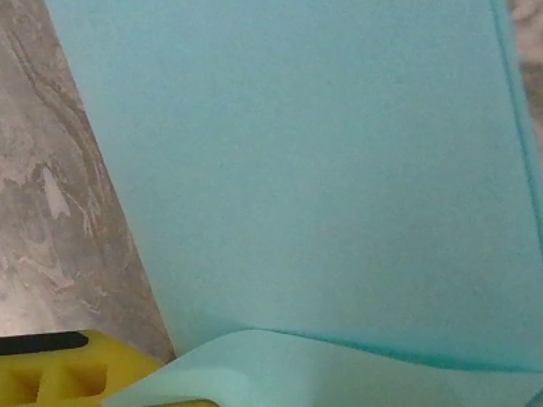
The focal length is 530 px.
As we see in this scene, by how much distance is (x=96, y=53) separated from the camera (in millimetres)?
122

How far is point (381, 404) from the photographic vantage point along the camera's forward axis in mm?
74

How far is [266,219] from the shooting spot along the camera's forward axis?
87 millimetres

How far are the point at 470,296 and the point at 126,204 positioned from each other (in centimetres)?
9.4

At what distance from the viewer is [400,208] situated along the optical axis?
0.064m

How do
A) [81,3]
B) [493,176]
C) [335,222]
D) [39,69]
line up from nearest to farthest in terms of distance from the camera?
[493,176]
[335,222]
[81,3]
[39,69]

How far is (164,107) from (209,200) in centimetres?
2.0

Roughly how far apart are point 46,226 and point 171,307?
93 mm

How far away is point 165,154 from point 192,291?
30 millimetres

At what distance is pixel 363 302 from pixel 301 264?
1.3cm

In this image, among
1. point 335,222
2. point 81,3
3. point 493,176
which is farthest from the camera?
point 81,3

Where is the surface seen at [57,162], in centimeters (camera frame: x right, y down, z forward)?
(-6.6, -1.2, 16.8)

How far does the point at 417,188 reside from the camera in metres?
0.061

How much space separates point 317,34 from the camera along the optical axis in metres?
0.068

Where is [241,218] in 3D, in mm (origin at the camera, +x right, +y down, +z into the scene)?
(-5, 3, 93)

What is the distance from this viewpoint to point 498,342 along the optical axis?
0.057 meters

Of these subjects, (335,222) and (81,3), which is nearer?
(335,222)

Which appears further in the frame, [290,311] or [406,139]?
[290,311]

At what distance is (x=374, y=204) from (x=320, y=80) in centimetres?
1.8

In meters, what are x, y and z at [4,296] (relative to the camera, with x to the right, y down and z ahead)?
(-0.160, 0.057, 0.322)

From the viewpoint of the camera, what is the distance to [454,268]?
0.060m

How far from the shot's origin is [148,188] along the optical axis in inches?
4.71

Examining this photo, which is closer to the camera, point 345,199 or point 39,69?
point 345,199
